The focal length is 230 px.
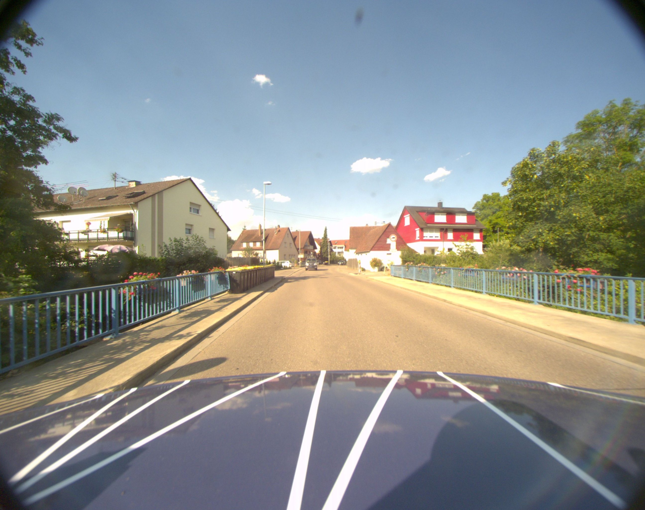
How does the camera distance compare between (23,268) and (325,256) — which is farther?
(325,256)

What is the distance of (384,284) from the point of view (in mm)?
15184

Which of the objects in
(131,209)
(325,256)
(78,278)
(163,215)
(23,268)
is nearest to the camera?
(23,268)

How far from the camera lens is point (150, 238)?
863 inches

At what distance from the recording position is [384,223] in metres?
37.3

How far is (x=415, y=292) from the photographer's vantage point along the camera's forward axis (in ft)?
36.0

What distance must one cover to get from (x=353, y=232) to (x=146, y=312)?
52.7m

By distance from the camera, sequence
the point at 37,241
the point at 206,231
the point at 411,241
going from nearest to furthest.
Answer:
the point at 37,241
the point at 206,231
the point at 411,241

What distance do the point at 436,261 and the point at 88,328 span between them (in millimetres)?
19007

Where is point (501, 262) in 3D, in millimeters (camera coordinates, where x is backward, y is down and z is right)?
(-16496, 376, 12928)

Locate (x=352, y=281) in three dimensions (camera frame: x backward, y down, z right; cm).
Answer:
(-1688, 179, 213)

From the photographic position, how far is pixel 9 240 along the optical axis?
862cm

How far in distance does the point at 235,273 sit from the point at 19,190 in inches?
347

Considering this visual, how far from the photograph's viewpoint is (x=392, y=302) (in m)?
8.60

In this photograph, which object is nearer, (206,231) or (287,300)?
(287,300)

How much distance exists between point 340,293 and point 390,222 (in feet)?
88.4

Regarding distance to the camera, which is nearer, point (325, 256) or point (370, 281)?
point (370, 281)

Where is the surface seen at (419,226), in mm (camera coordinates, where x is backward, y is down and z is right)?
(-34490, -4641, 14643)

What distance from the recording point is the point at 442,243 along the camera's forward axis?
34.7 m

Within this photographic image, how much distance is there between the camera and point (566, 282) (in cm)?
594

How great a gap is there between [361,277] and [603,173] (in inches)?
655

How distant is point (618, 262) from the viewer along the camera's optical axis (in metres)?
13.0

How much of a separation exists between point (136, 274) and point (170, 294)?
10.4m
